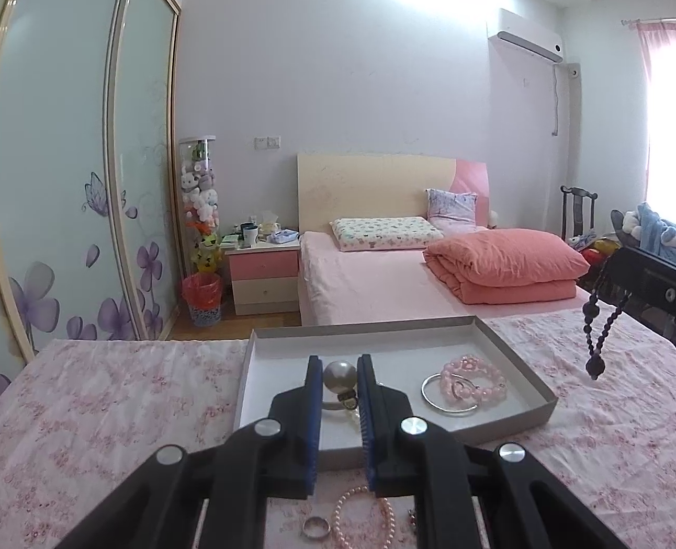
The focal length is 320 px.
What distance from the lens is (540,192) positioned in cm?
252.8

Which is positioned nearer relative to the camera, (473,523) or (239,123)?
(473,523)

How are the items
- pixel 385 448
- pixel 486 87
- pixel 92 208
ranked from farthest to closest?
pixel 486 87
pixel 92 208
pixel 385 448

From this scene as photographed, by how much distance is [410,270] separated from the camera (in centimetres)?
159.2

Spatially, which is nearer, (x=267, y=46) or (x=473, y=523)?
(x=473, y=523)

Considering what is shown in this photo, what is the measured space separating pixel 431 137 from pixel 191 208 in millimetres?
1800

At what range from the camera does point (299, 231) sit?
7.316 ft

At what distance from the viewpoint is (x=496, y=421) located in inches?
9.79

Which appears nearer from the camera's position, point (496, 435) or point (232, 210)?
point (496, 435)

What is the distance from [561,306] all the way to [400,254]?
926 millimetres

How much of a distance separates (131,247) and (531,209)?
3.113 meters

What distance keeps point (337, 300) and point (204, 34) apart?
2106 millimetres

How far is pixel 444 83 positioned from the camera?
2082mm

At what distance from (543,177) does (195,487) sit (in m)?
3.276

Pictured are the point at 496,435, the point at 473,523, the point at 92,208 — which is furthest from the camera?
the point at 92,208

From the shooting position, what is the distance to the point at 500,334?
1.518 ft

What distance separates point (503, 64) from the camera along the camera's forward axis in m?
2.065

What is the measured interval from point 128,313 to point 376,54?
230.4 centimetres

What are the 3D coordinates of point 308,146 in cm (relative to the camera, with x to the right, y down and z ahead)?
(-20.6, -89.5, 211.1)

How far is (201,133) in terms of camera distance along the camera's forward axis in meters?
1.938

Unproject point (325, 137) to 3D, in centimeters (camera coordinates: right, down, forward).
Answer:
(-9.0, -95.7, 210.8)

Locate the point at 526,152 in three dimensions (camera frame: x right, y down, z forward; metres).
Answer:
(1.674, -1.106, 2.374)

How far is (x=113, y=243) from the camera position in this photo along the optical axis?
1229 millimetres
